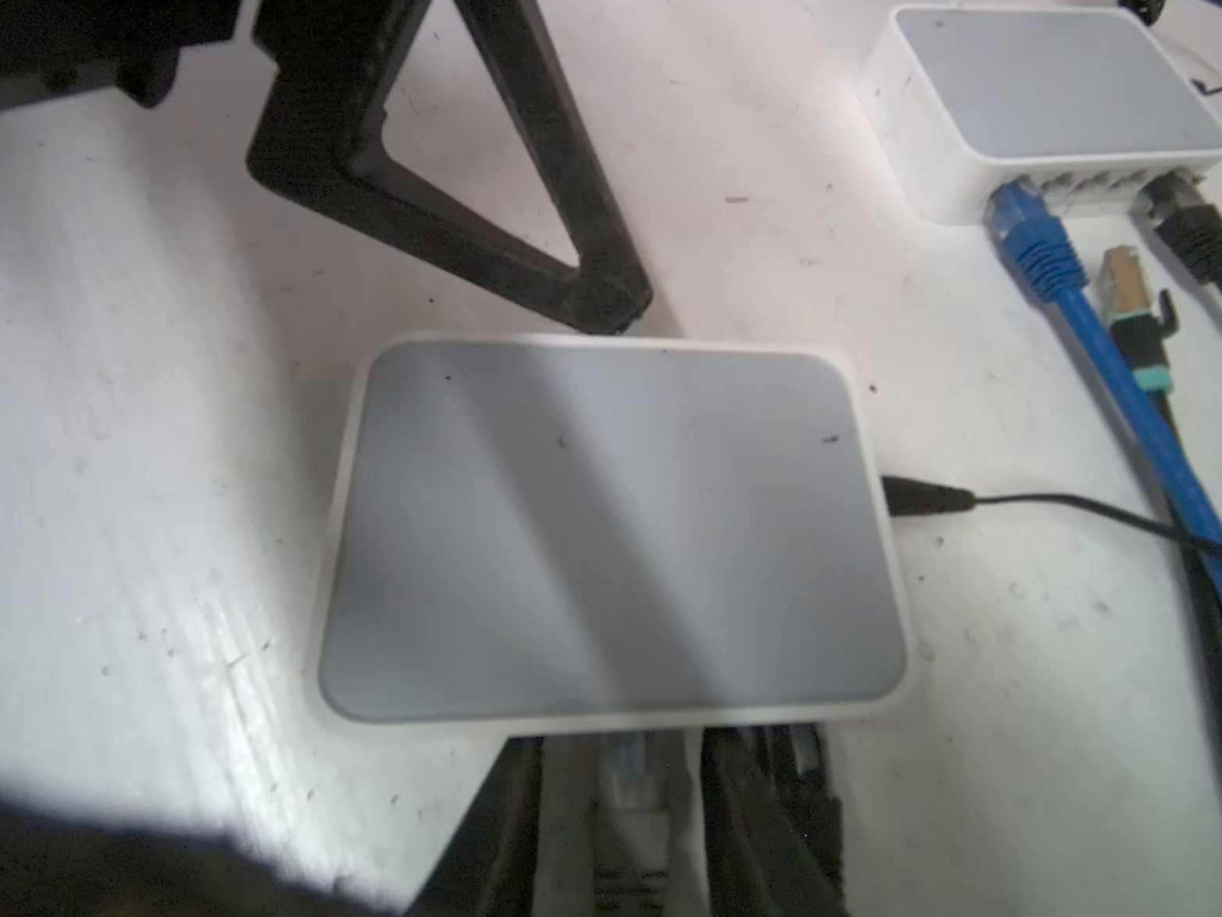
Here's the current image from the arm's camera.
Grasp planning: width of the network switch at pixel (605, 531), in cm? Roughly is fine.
That'd be about 7 cm.
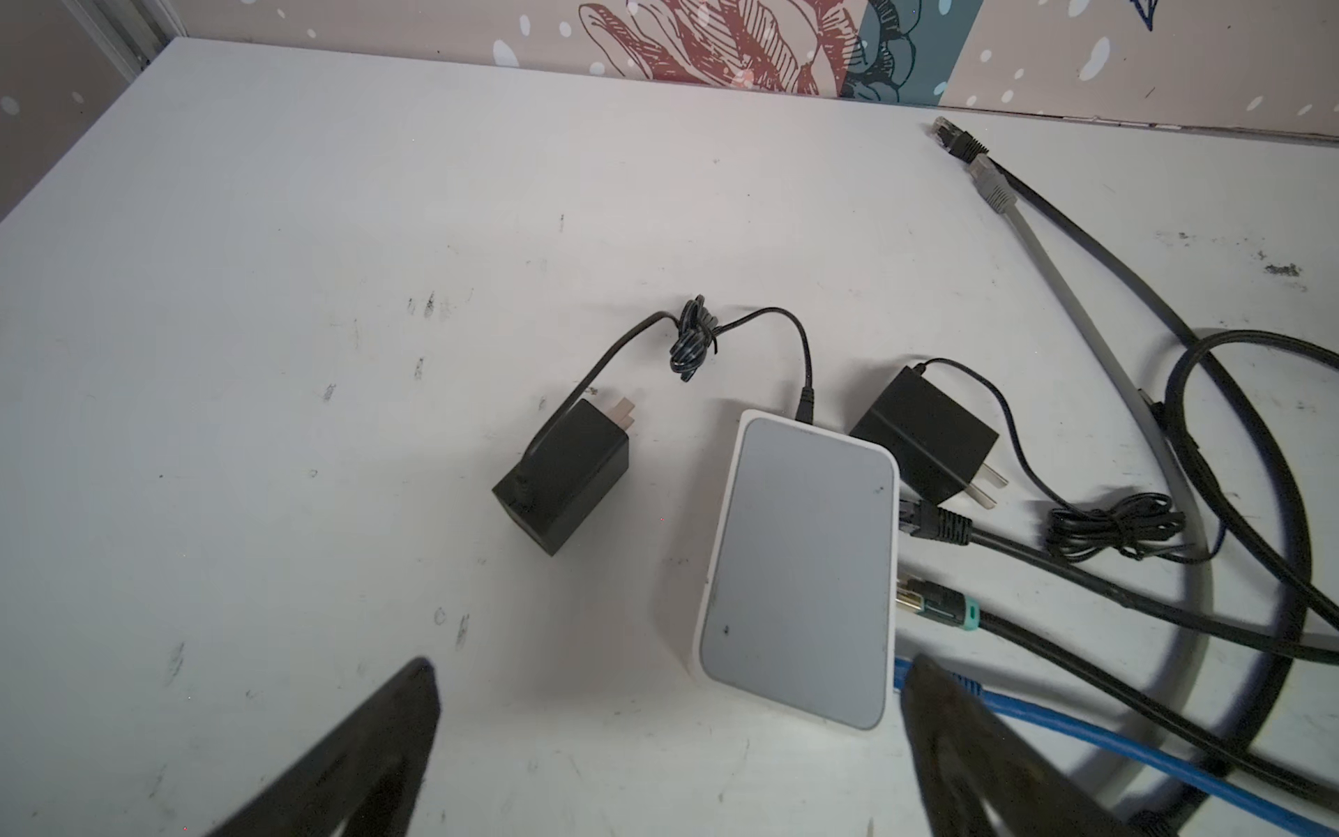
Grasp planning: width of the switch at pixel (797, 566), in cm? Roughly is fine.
That'd be about 7 cm.
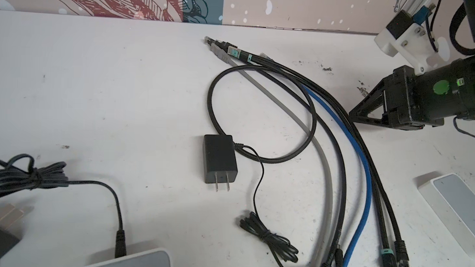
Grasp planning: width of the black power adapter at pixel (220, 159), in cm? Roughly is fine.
That'd be about 4 cm.
